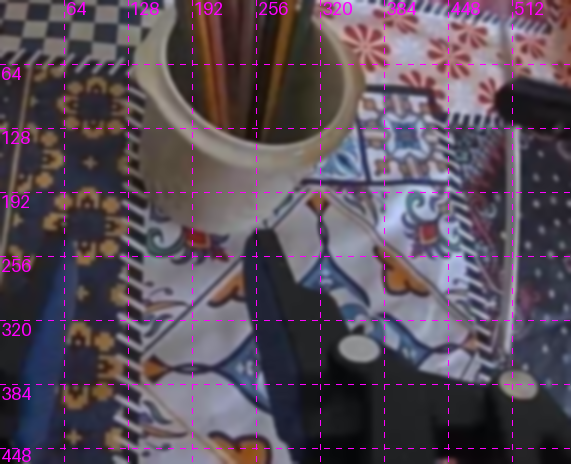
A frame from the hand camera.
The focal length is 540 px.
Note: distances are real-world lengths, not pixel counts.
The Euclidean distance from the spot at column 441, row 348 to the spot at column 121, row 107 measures 23 cm.
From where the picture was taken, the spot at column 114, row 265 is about 26 cm away.
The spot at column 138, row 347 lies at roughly 25 cm from the camera.
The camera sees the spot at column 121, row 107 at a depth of 29 cm.
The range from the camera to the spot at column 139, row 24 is 31 cm.
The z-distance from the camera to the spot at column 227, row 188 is 22 cm.
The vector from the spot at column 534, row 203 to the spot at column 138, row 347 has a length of 28 cm.
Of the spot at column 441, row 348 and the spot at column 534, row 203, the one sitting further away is the spot at column 534, row 203.
